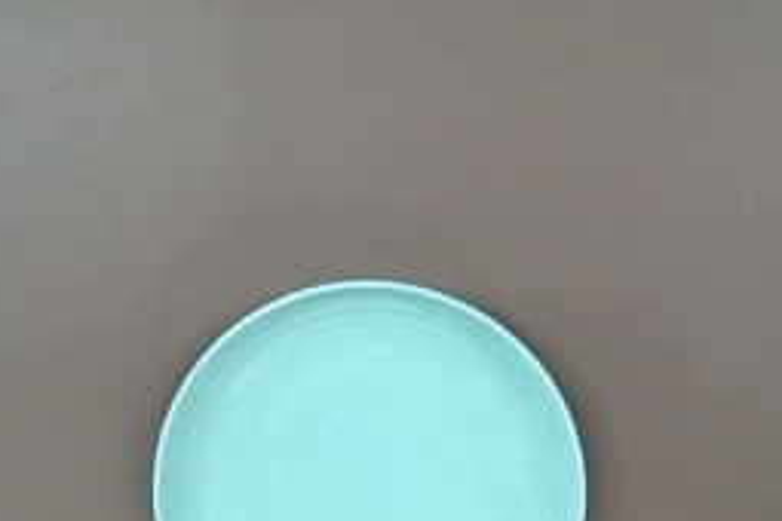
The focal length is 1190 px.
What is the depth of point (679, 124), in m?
0.54
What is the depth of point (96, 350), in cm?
56.7
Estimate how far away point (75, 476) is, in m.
0.57
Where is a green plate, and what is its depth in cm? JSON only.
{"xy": [372, 482], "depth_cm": 56.2}
